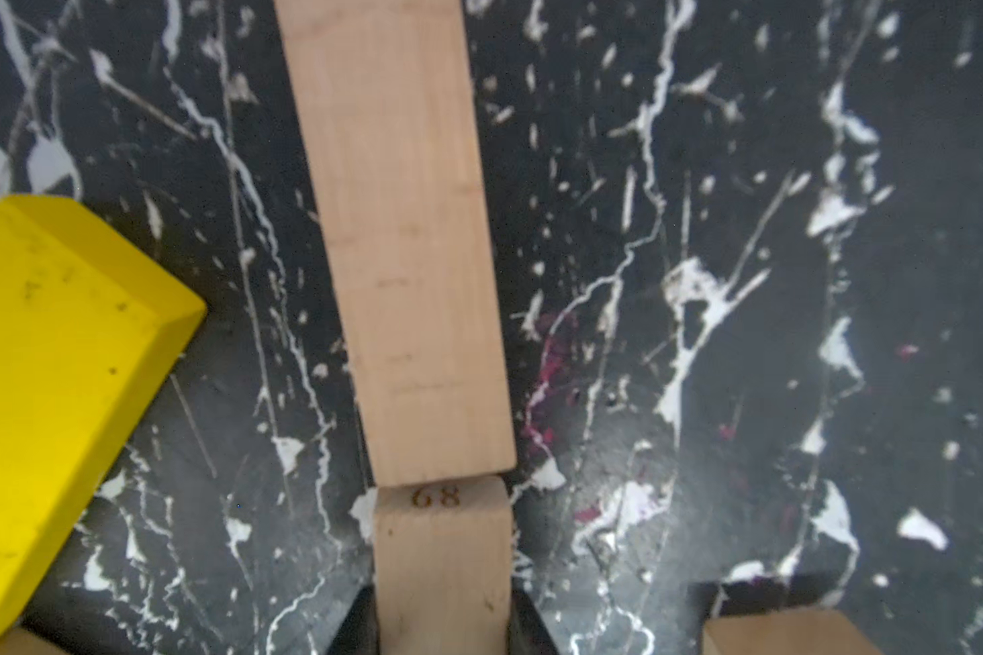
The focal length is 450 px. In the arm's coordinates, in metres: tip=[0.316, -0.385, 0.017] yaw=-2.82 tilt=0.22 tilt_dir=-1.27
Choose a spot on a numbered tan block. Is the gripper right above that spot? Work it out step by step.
Numbered tan block: pixel (443, 526)
Where the gripper would land: (450, 615)
Offset right in the image ≈ -0.001 m
Offset up in the image ≈ 0.028 m
Image right, in the arm's axes = (cos(yaw), sin(yaw)) = (cos(-2.82), sin(-2.82)) = (-0.949, -0.316)
Image up, in the arm's axes = (-sin(yaw), cos(yaw)) = (0.316, -0.949)
Move = offset right · image right + offset up · image up = -0.001 · (-0.949, -0.316) + 0.028 · (0.316, -0.949) = (0.010, -0.026) m
New position = tip + move = (0.316, -0.385) + (0.010, -0.026) = (0.326, -0.411) m
Length of the move = √(0.010² + (-0.026)²) = 0.028 m
Lined up (within 0.02 m)? 0.028 ≥ 0.02, so no
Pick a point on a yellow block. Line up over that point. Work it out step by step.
Yellow block: pixel (67, 325)
Where the gripper would land: (450, 615)
Offset right in the image ≈ -0.061 m
Offset up in the image ≈ 0.060 m
Image right, in the arm's axes = (cos(yaw), sin(yaw)) = (cos(-2.82), sin(-2.82)) = (-0.949, -0.316)
Image up, in the arm's axes = (-sin(yaw), cos(yaw)) = (0.316, -0.949)
Move = offset right · image right + offset up · image up = -0.061 · (-0.949, -0.316) + 0.060 · (0.316, -0.949) = (0.077, -0.038) m
New position = tip + move = (0.316, -0.385) + (0.077, -0.038) = (0.393, -0.423) m
Length of the move = √(0.077² + (-0.038)²) = 0.086 m
Lined up before the move (within 0.02 m)? 0.086 ≥ 0.02, so no
